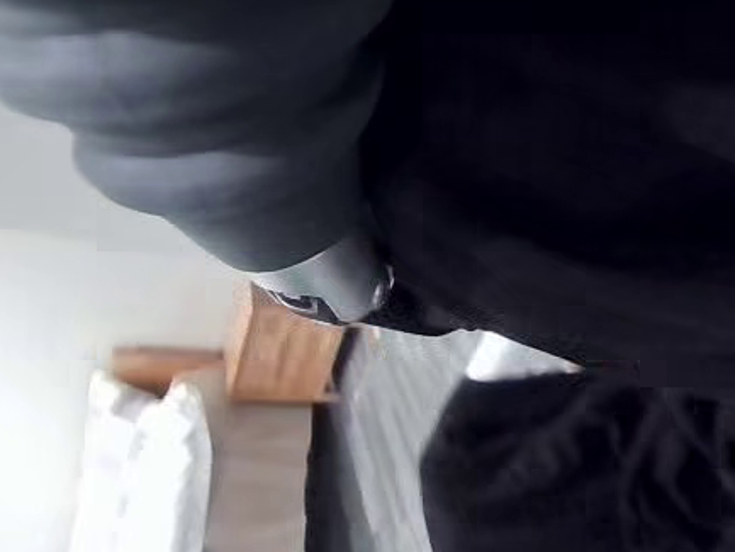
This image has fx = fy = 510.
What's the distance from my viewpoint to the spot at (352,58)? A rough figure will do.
That's 7 cm.
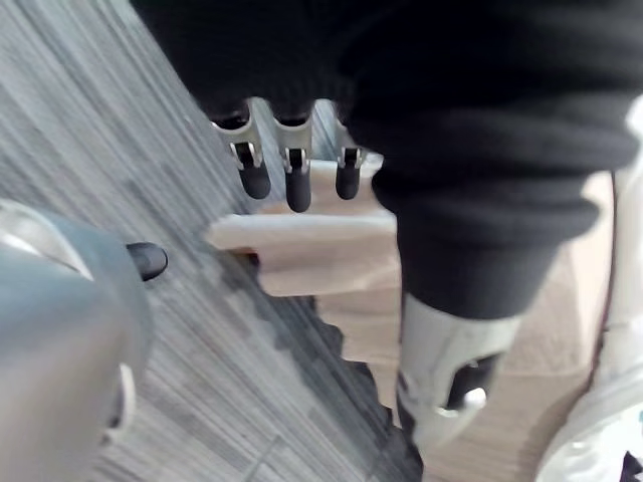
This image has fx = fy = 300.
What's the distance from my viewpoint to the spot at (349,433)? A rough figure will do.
That's 97 cm.
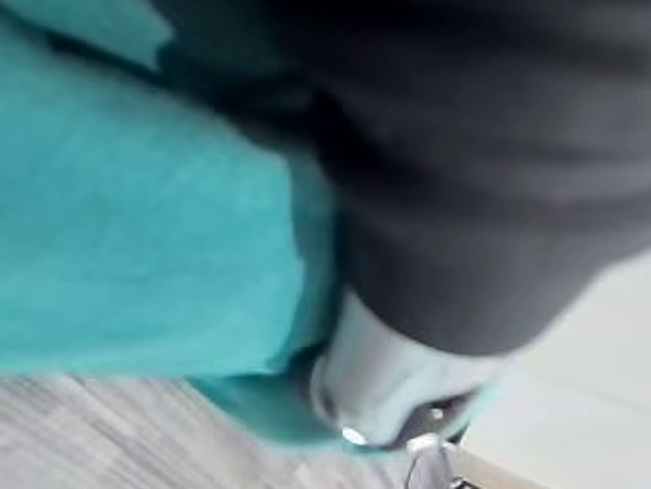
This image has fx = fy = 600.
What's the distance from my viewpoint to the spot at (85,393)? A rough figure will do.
That's 82 cm.
